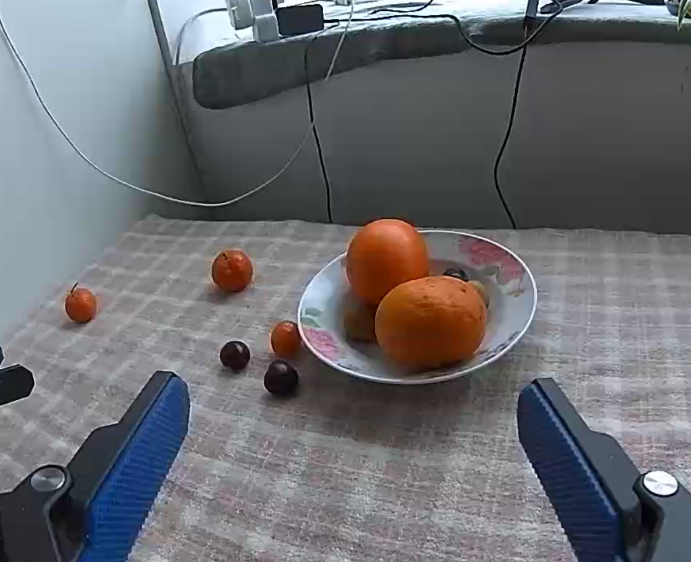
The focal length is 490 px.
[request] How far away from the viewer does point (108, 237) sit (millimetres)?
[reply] Depth: 624mm.
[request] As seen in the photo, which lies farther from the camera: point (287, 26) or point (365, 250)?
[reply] Point (287, 26) is further.
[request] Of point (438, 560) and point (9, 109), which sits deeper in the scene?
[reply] I think point (9, 109).
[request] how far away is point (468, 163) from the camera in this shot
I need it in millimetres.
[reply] I'd say 570mm.
